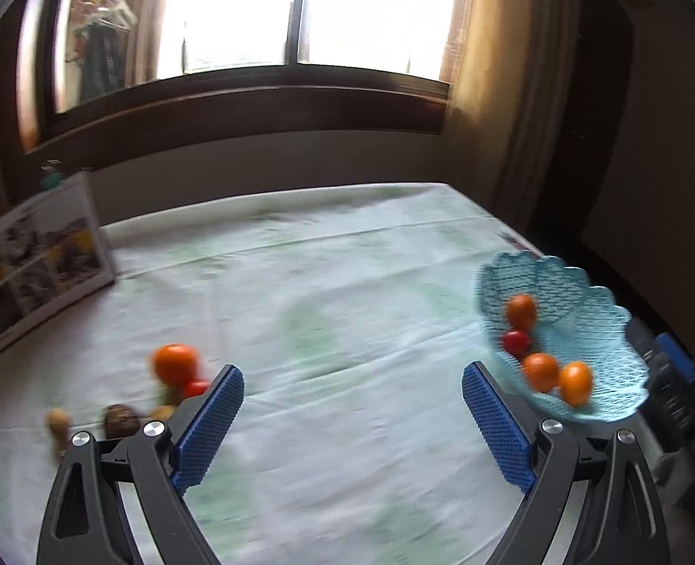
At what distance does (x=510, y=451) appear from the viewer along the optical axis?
0.07 meters

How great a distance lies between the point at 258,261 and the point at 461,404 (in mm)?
254

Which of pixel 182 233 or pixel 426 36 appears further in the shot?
pixel 426 36

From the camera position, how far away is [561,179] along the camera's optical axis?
1.25 meters

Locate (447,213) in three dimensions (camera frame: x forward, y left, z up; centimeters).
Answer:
(46.6, -16.7, 11.6)

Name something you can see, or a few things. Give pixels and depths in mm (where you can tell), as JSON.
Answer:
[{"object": "pale green patterned cloth", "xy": [332, 304], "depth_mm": 284}, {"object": "picture calendar", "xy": [35, 261]}, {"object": "red fruit", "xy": [515, 342], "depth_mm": 230}, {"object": "light blue lattice basket", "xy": [610, 352]}]

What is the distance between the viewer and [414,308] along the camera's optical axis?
0.29m

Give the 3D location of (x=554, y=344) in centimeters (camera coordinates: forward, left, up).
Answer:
(25.4, -22.0, -6.5)

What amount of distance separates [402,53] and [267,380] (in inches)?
37.48

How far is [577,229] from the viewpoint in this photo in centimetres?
174.5

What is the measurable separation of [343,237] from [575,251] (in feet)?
7.66

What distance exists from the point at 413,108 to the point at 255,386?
0.81 meters

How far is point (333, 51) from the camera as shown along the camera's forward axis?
63.0cm

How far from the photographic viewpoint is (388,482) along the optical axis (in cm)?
15.9

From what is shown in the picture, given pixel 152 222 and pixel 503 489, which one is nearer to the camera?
pixel 503 489

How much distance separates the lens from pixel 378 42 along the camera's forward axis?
0.65 m

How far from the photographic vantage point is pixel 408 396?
0.21 meters
